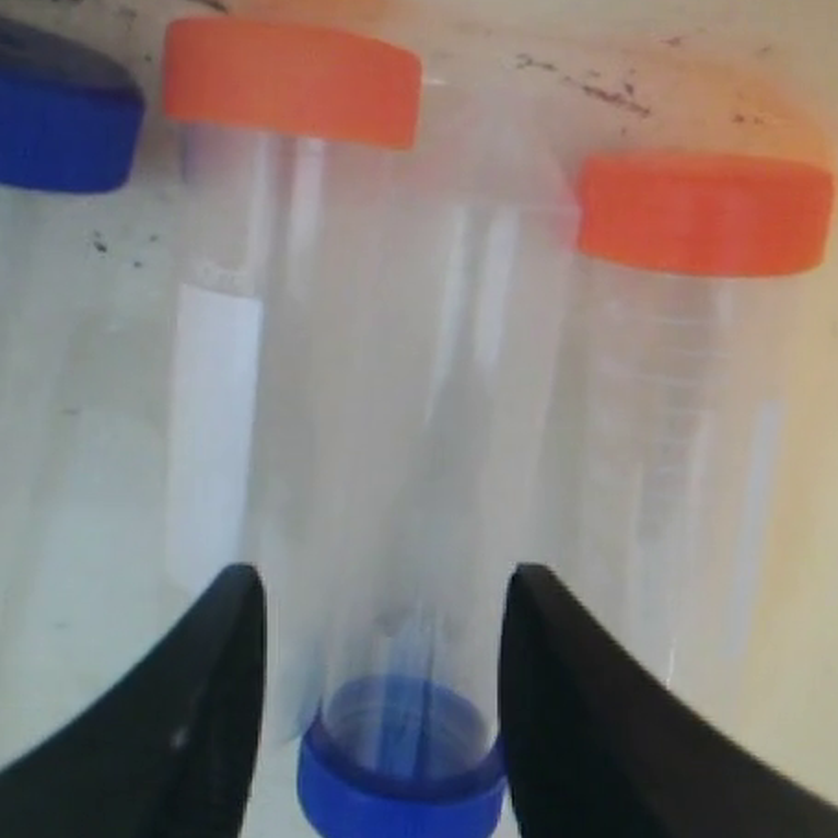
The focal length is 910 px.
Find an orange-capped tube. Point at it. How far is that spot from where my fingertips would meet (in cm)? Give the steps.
Where the fingertips would meet: pixel (390, 634), depth ≈ 12.0 cm
Orange-capped tube: pixel (698, 240), depth ≈ 12.3 cm
Forward = object depth - fingertip depth = 12.3 - 12.0 = 0.3 cm
Right of the fingertips ≈ 4.2 cm
Down from the fingertips ≈ -5.3 cm
Distance = sqrt(forward^2 + right^2 + down^2) = sqrt(0.3^2 + 4.2^2 + (-5.3)^2) = 6.8 cm
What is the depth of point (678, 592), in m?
0.162
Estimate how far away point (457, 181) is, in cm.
14.0
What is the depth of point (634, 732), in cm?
7.9
